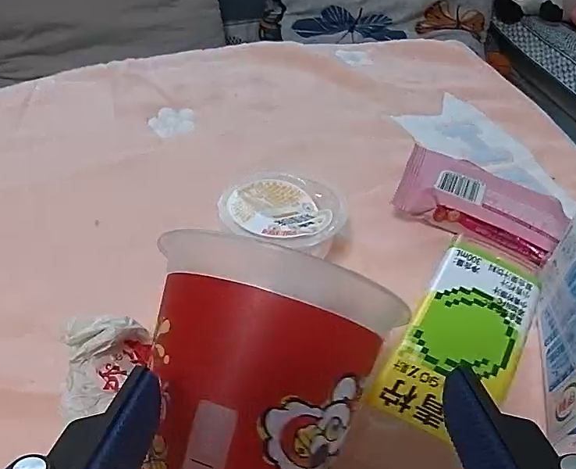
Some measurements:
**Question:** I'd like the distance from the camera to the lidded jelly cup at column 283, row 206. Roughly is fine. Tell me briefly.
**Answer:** Roughly 26 centimetres.

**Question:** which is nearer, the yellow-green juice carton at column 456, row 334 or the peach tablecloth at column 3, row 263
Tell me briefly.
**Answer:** the yellow-green juice carton

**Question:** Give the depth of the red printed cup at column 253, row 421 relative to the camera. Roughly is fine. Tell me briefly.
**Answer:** Its depth is about 12 centimetres.

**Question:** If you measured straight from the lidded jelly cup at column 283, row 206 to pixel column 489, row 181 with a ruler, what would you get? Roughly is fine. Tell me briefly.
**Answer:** My estimate is 14 centimetres.

